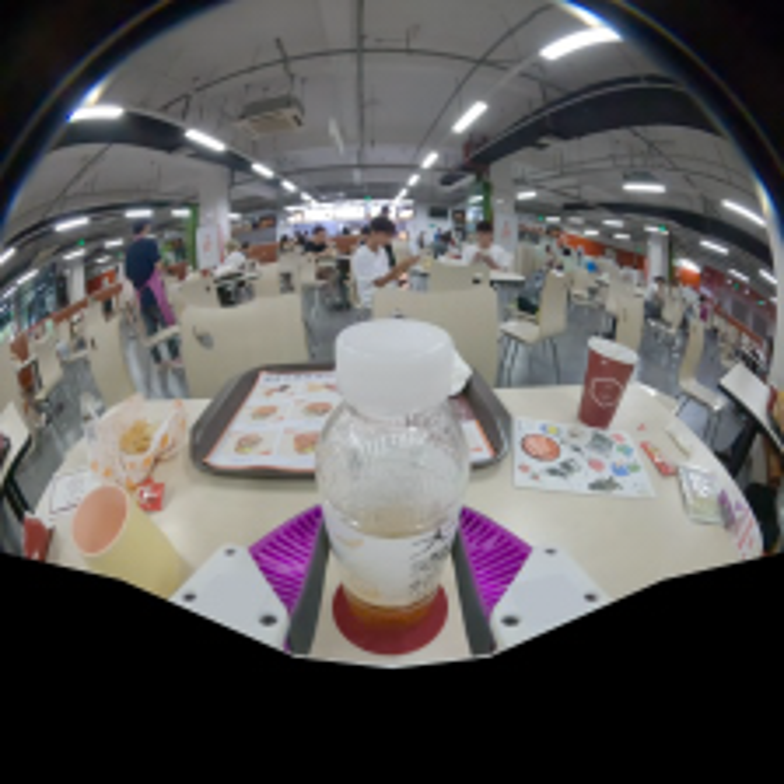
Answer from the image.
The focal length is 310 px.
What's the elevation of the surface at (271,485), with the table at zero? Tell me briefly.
Relative to the table, the height of the surface at (271,485) is 0.0 cm.
